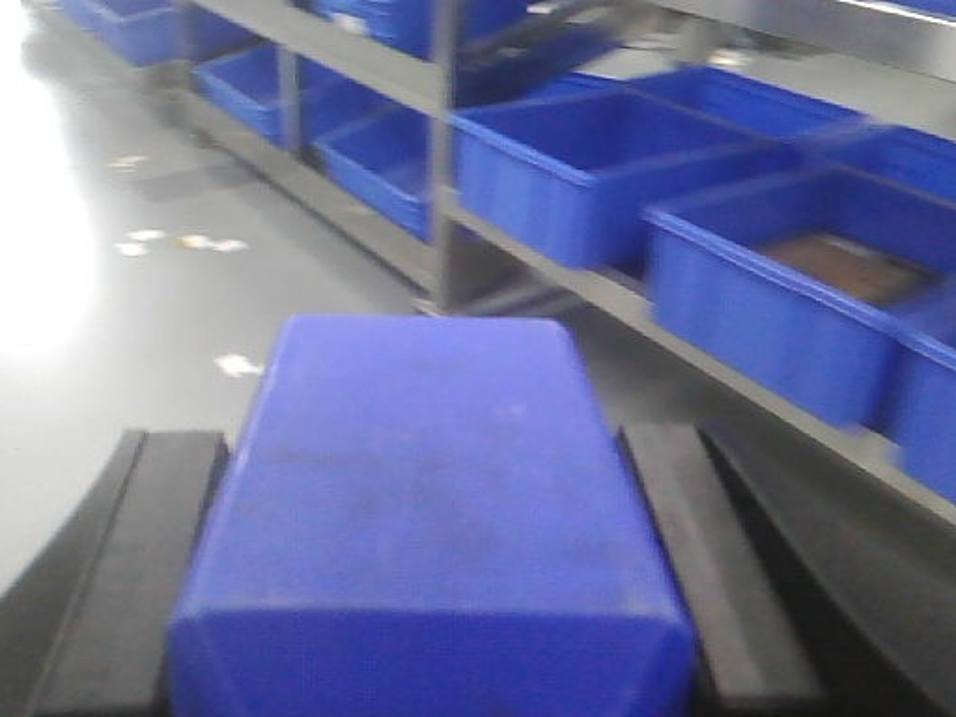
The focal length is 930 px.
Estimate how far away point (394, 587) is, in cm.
9.1
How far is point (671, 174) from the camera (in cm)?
148.8
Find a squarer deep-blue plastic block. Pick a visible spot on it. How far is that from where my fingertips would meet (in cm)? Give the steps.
Where the fingertips would meet: at (423, 472), depth ≈ 12.0 cm
Squarer deep-blue plastic block: at (422, 531), depth ≈ 9.6 cm
Ahead = object depth - fingertip depth = 9.6 - 12.0 = -2.4 cm
Right of the fingertips ≈ 0.0 cm
Down from the fingertips ≈ 0.0 cm
Total distance = √(ahead² + right² + down²) = √((-2.4)² + 0.0² + 0.0²) = 2.4 cm
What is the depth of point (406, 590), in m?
0.091
